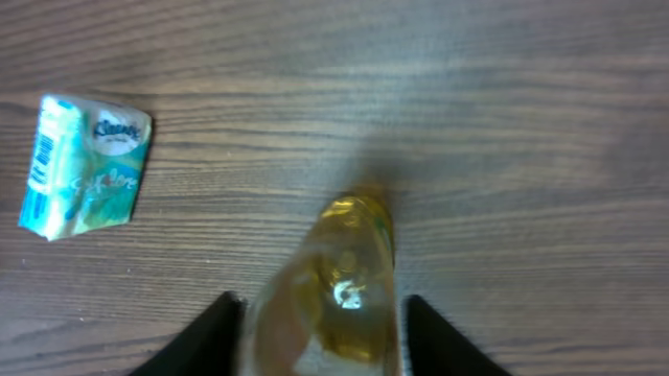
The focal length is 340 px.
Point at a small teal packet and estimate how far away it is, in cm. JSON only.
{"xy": [94, 134], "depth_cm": 17.5}
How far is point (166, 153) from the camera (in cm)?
21.7
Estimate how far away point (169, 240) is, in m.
0.225
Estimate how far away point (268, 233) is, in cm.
21.4
